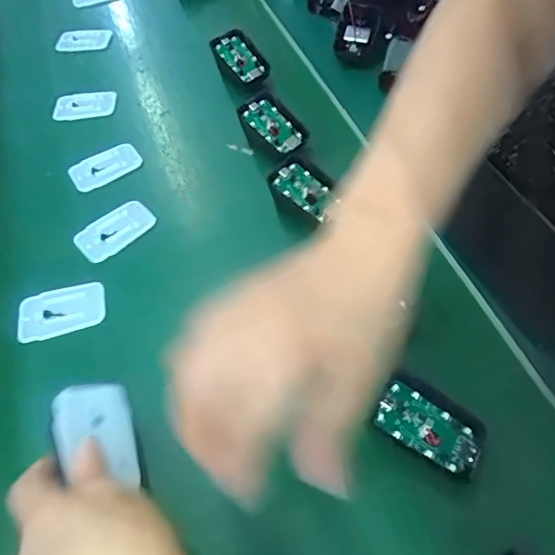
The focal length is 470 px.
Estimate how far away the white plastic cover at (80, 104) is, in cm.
53.8
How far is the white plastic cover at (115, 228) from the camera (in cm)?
43.1
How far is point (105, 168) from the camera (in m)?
0.476
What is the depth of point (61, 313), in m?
0.385
